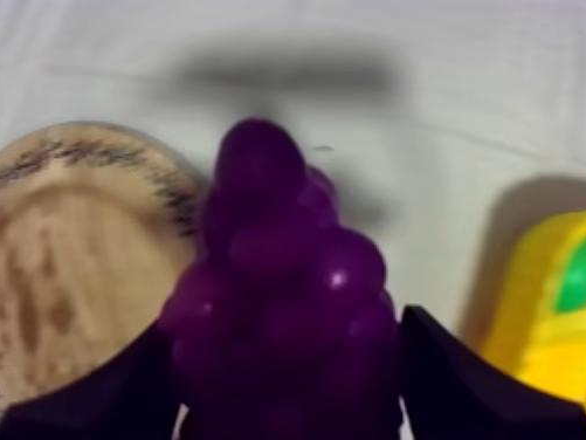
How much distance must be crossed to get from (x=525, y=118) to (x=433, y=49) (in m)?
0.092

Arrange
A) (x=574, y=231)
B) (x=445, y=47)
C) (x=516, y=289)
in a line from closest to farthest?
(x=574, y=231) < (x=516, y=289) < (x=445, y=47)

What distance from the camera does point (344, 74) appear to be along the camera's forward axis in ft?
1.055

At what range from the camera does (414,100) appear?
0.322m

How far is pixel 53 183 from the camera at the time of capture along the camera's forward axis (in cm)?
33.1

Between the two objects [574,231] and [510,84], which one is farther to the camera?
[510,84]

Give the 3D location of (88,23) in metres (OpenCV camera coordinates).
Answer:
(-0.170, -0.161, 0.323)

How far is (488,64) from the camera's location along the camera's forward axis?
0.318 meters

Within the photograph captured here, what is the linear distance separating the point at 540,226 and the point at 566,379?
0.510 ft

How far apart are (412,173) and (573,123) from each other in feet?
0.496

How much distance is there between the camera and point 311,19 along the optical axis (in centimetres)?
31.9

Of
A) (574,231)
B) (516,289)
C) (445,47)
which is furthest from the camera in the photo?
(445,47)

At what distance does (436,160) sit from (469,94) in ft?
0.196

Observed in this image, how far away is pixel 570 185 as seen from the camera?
12.67 inches

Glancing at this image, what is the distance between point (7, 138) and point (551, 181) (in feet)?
1.493

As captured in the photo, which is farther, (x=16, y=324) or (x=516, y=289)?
(x=16, y=324)

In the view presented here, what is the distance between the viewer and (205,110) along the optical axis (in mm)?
326

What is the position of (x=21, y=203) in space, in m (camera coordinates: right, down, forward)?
(-0.228, -0.014, 0.334)

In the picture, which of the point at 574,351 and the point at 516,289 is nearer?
the point at 516,289

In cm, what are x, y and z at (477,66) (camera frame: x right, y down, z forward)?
(14.2, -12.0, 31.8)

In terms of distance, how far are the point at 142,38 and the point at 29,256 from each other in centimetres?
20.3

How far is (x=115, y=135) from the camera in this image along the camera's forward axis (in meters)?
0.323

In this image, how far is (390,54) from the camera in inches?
12.58
